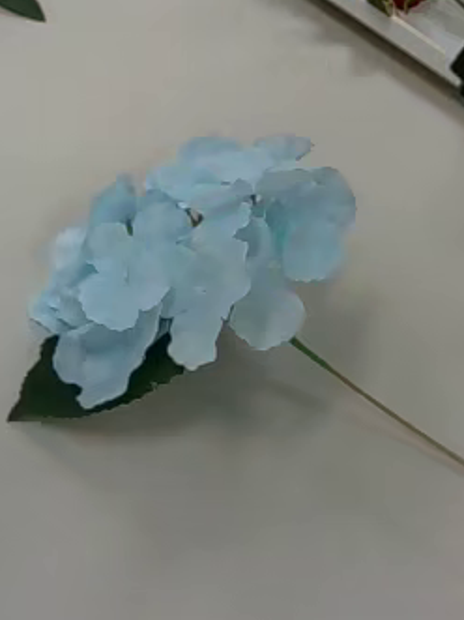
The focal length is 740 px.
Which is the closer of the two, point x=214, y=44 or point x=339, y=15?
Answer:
Point x=214, y=44.
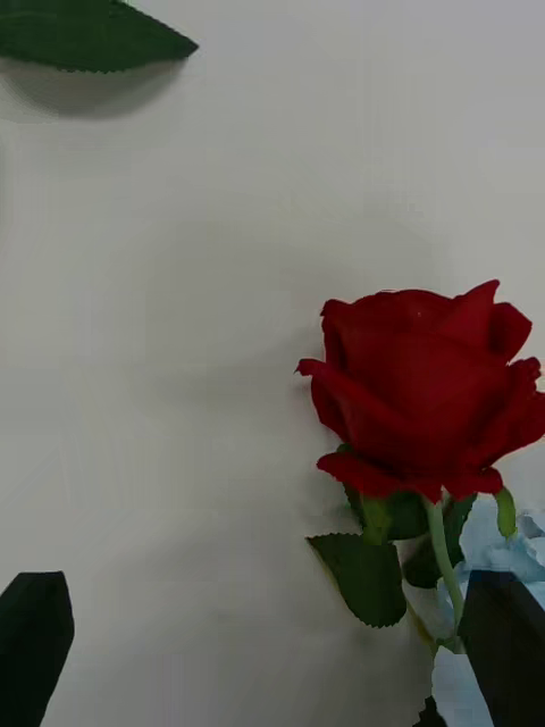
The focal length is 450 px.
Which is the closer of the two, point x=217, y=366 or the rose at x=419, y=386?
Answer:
The rose at x=419, y=386.
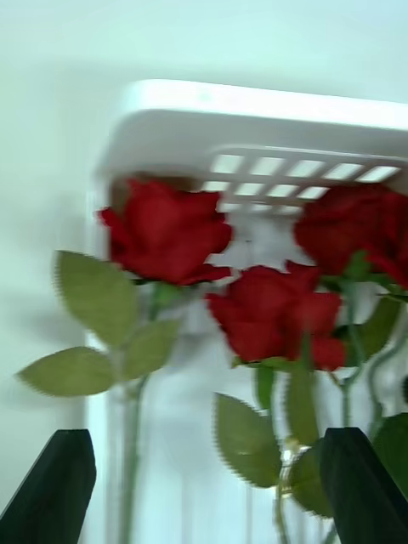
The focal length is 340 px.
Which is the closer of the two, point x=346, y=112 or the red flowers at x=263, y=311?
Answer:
Point x=346, y=112.
